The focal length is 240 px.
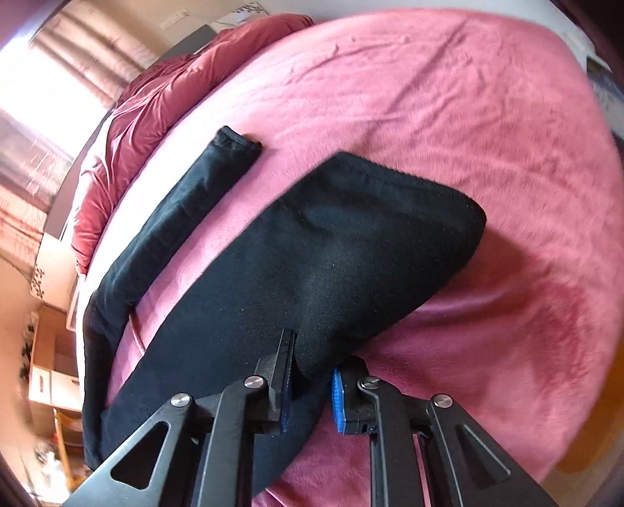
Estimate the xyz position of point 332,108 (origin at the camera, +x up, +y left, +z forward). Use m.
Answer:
(0.190, -0.027, 0.232)

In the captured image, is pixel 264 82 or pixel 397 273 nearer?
pixel 397 273

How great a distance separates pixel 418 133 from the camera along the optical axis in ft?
0.559

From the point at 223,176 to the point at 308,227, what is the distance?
0.465 ft

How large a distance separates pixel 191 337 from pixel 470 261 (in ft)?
0.663

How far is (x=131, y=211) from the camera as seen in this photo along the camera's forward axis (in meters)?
0.500

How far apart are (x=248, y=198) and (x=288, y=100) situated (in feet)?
0.626

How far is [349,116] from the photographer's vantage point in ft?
0.699

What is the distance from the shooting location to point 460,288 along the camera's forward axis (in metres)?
0.115

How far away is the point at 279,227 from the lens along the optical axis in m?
0.166

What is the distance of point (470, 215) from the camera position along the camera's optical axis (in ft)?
0.352

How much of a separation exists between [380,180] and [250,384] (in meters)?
0.141

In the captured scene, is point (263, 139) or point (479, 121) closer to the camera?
point (479, 121)

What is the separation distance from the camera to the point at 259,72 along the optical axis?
468mm

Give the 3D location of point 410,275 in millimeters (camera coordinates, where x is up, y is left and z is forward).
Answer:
(-2, -46, 105)

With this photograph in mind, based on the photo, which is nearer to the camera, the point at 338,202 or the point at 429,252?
the point at 429,252

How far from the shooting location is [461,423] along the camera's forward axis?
51mm

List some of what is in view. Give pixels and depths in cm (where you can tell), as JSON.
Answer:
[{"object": "pants", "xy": [351, 242]}, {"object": "pink blanket", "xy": [468, 117], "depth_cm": 15.1}]
